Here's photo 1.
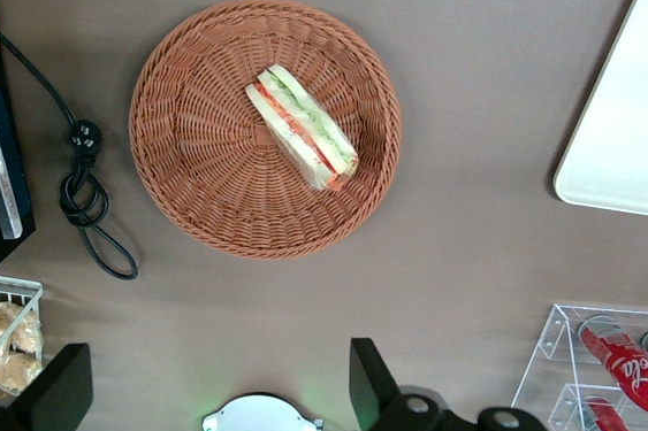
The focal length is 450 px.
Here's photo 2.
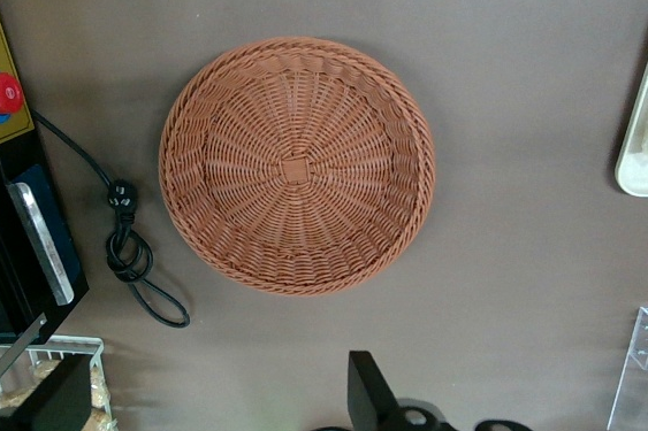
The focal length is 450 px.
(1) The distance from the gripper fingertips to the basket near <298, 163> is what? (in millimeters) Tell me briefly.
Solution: Around 358 millimeters to the basket near <298, 163>.
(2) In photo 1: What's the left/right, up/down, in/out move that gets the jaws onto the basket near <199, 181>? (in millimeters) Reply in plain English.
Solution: To get to the basket near <199, 181>: 87 millimeters to the left, 7 millimeters up and 392 millimeters forward.
